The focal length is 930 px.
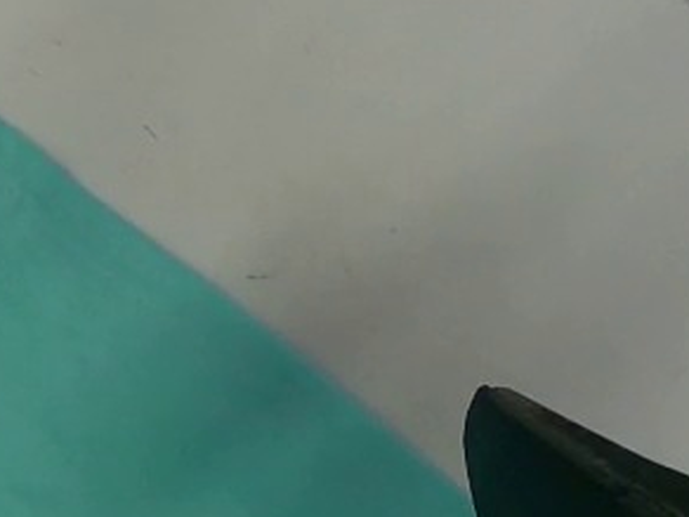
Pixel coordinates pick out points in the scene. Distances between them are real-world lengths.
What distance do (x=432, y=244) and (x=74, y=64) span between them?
0.14m

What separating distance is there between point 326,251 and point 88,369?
0.09 metres

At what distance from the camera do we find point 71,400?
28.6 centimetres

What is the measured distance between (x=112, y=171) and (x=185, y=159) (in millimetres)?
25

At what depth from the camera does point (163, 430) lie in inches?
11.36

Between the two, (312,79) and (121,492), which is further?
(312,79)

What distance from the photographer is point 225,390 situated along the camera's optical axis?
0.29m

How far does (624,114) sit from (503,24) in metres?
0.05

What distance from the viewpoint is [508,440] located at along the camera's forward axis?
0.436ft

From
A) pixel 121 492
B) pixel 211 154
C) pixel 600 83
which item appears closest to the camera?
pixel 121 492

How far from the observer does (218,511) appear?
28.6cm

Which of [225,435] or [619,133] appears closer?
[225,435]

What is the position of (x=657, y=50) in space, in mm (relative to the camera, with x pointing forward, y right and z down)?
(340, 105, -71)

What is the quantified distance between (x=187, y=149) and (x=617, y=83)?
14.8 cm

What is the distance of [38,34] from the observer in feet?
1.01

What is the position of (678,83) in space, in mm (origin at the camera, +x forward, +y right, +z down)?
(339, 112, -59)

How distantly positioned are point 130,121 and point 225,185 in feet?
0.13

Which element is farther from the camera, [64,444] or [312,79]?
[312,79]

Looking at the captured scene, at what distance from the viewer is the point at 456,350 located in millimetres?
308

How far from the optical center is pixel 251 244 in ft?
1.00

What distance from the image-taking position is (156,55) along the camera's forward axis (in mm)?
313

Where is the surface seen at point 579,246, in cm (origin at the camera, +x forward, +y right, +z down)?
(32.2, 7.5, -0.4)

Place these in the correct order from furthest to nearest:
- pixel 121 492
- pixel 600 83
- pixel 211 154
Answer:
pixel 600 83, pixel 211 154, pixel 121 492
